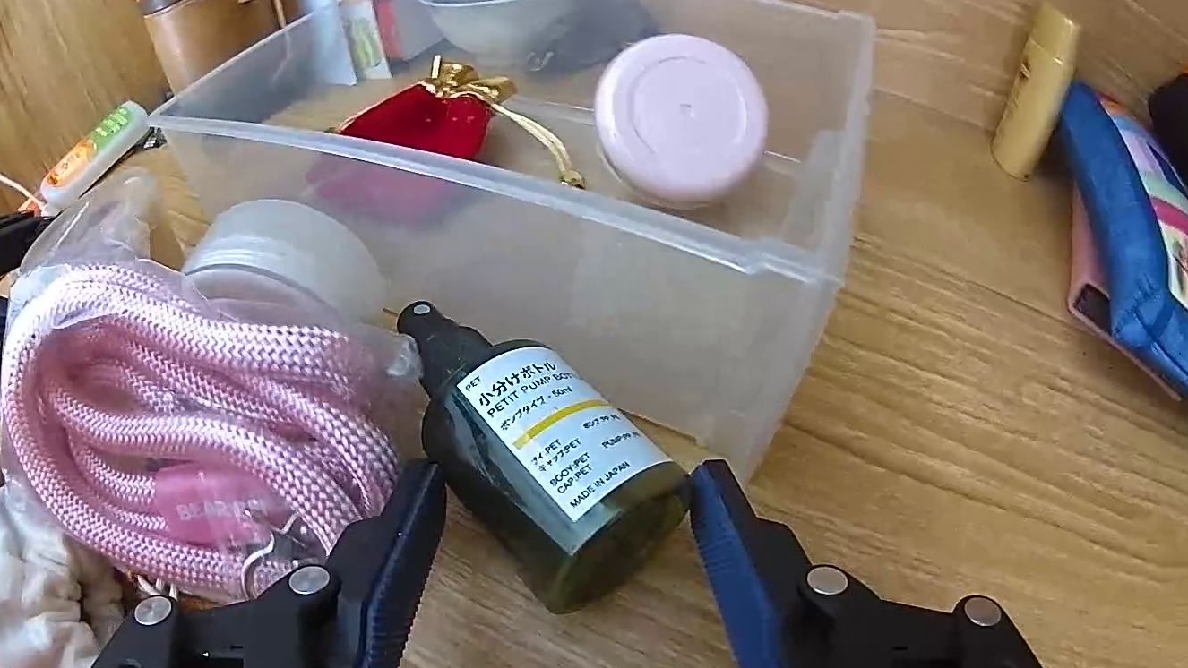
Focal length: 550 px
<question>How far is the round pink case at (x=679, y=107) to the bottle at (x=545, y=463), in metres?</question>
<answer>0.130</answer>
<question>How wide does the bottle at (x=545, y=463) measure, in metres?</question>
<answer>0.037</answer>
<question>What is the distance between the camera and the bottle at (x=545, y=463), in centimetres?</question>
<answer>10.3</answer>
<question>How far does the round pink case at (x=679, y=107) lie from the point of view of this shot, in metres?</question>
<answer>0.173</answer>
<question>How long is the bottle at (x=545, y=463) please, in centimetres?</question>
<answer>6.9</answer>
